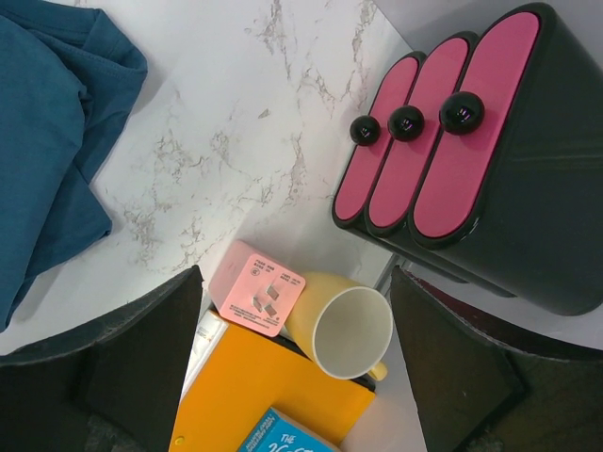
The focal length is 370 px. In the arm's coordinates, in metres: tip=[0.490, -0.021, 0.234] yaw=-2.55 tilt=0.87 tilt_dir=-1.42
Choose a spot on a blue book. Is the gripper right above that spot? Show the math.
Blue book: pixel (277, 433)
Going straight down, the gripper lands at: (190, 229)
Error right in the picture ~ 0.071 m
Error up in the picture ~ -0.208 m
Picture right, in the arm's axes = (cos(yaw), sin(yaw)) = (cos(-2.55), sin(-2.55)) = (-0.830, -0.558)
Picture up, in the arm's axes = (-sin(yaw), cos(yaw)) = (0.558, -0.830)
Move = error right * picture right + error up * picture up = 0.071 * (-0.830, -0.558) + (-0.208) * (0.558, -0.830) = (-0.175, 0.133) m
Target = tip + move = (0.490, -0.021) + (-0.175, 0.133) = (0.315, 0.112) m
Length of the move = sqrt((-0.175)**2 + 0.133**2) = 0.220 m
Lined up (within 0.02 m)? 0.220 >= 0.02, so no
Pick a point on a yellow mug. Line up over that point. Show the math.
Yellow mug: pixel (340, 322)
Going straight down, the gripper lands at: (190, 229)
Error right in the picture ~ 0.125 m
Error up in the picture ~ -0.091 m
Picture right, in the arm's axes = (cos(yaw), sin(yaw)) = (cos(-2.55), sin(-2.55)) = (-0.830, -0.558)
Picture up, in the arm's axes = (-sin(yaw), cos(yaw)) = (0.558, -0.830)
Move = error right * picture right + error up * picture up = 0.125 * (-0.830, -0.558) + (-0.091) * (0.558, -0.830) = (-0.155, 0.006) m
Target = tip + move = (0.490, -0.021) + (-0.155, 0.006) = (0.335, -0.015) m
Length of the move = sqrt((-0.155)**2 + 0.006**2) = 0.155 m
Lined up before moving (within 0.02 m)? 0.155 >= 0.02, so no
